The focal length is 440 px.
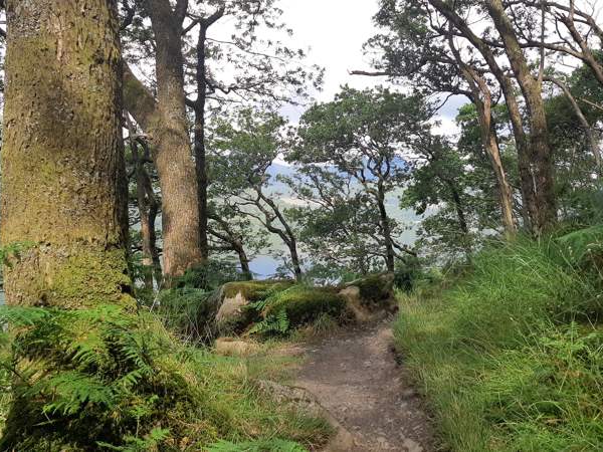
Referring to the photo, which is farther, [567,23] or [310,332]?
[567,23]

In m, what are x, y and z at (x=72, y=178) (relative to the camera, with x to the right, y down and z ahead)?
(-1.28, -0.27, 2.58)

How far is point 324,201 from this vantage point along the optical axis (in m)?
23.5

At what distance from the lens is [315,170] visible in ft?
74.9

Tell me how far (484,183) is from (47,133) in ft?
63.9

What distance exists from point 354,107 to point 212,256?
9.78 m

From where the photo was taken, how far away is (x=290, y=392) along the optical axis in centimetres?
317

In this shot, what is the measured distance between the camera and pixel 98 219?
2636 millimetres

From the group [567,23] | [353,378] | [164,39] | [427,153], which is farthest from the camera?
[427,153]

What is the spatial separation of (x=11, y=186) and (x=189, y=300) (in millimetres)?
4082

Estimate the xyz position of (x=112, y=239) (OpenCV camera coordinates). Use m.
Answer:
(-1.11, 0.08, 2.68)

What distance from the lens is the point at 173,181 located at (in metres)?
8.10

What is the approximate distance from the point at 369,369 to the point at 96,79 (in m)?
3.65

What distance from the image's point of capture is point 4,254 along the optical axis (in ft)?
6.83

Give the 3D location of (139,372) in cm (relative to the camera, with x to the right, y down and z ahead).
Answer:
(-75, 68, 210)

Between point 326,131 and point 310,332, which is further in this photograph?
point 326,131

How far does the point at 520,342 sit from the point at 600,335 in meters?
0.56

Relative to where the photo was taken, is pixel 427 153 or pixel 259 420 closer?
pixel 259 420

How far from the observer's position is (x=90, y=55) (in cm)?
271

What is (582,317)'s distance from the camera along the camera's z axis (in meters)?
2.95

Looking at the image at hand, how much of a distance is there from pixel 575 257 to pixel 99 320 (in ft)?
11.2

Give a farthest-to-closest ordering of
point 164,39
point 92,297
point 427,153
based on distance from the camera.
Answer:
1. point 427,153
2. point 164,39
3. point 92,297

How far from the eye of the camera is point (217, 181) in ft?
71.2
